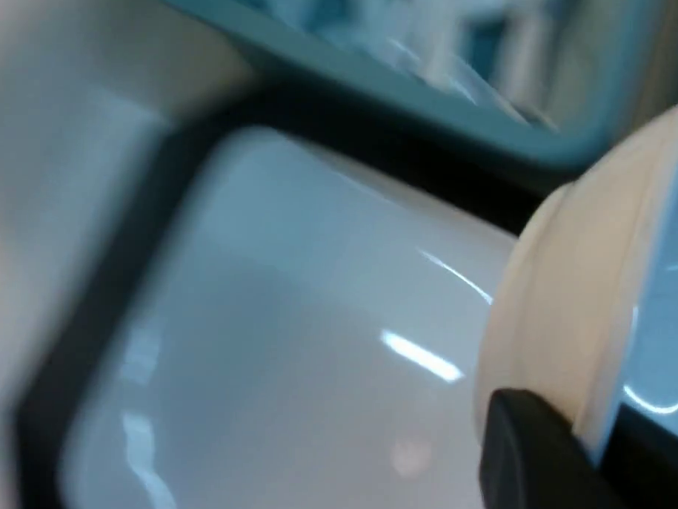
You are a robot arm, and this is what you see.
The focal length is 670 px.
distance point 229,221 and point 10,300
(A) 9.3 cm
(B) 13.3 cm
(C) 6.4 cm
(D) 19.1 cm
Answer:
(B) 13.3 cm
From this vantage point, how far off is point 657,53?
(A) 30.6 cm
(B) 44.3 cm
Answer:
(A) 30.6 cm
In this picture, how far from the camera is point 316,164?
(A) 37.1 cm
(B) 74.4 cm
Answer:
(A) 37.1 cm
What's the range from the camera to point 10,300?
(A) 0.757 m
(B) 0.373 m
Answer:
(B) 0.373 m
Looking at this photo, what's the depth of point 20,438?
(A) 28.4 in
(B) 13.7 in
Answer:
(B) 13.7 in
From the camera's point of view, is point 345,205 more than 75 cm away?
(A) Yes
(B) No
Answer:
(B) No
